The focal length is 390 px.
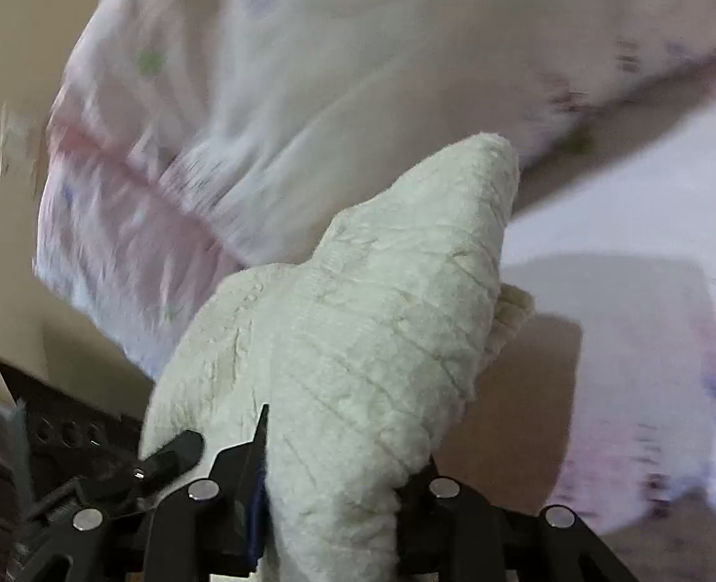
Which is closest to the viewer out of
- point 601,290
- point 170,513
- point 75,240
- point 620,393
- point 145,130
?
point 170,513

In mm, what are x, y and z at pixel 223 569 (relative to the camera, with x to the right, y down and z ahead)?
(-27, 57, 61)

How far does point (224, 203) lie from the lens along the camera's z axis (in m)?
0.291

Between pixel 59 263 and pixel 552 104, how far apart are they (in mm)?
591

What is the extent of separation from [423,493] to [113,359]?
991mm

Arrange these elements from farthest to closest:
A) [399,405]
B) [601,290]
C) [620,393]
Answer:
1. [601,290]
2. [620,393]
3. [399,405]

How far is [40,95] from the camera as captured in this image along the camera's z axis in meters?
0.330

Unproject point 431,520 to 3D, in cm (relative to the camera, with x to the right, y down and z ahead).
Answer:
(1.7, 5.0, 7.3)

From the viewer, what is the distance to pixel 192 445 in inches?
6.63

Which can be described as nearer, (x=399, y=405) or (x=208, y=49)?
(x=399, y=405)

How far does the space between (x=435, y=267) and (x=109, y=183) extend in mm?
403

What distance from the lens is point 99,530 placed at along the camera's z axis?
0.180 ft

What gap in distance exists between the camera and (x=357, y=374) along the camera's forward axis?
0.306ft

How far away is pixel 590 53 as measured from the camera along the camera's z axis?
0.472 ft

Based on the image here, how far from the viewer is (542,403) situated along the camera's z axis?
0.540ft

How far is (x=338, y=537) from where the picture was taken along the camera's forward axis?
7.2cm

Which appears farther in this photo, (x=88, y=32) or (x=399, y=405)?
(x=88, y=32)

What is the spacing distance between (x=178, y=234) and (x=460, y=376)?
37.9 centimetres

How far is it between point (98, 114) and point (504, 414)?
37.8cm

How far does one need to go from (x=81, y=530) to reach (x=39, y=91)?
543 millimetres

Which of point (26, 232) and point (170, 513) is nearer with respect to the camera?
point (170, 513)

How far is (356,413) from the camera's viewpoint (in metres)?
0.087

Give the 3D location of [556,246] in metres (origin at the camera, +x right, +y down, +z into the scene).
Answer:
(0.113, -0.027, 0.201)
